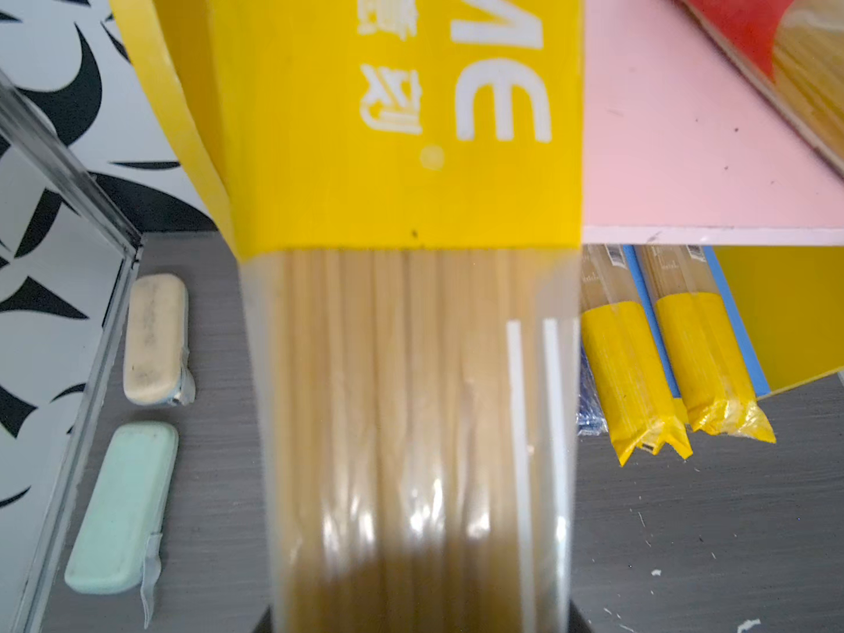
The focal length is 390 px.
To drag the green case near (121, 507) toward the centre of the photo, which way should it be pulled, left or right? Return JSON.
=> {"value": "right"}
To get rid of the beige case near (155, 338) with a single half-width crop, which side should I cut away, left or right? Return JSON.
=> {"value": "left"}
